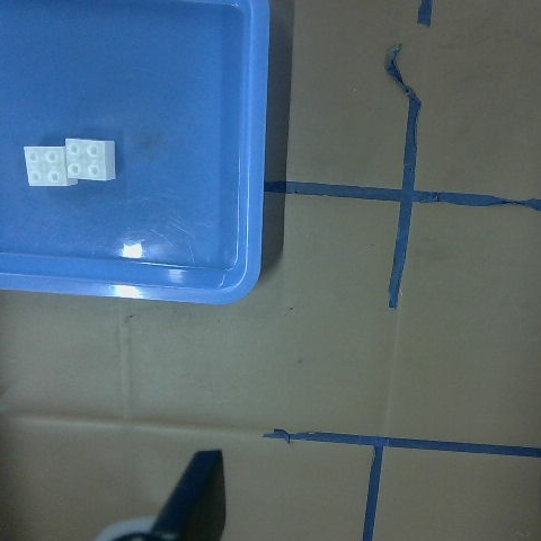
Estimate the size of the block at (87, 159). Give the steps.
True size ≈ 3.6 cm
Opposite edges: (67, 159), (114, 159)
Size in pixels = 114 - 67 = 47 px
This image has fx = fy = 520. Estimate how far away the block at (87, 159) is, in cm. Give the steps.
Distance = focal length * true size / size in pixels = 520 * 3.6 / 47 = 39.8 cm
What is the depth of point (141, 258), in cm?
46.5
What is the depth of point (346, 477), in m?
0.52
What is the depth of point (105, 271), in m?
0.46
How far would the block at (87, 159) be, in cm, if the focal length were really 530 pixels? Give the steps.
Distance = focal length * true size / size in pixels = 530 * 3.6 / 47 = 40.6 cm
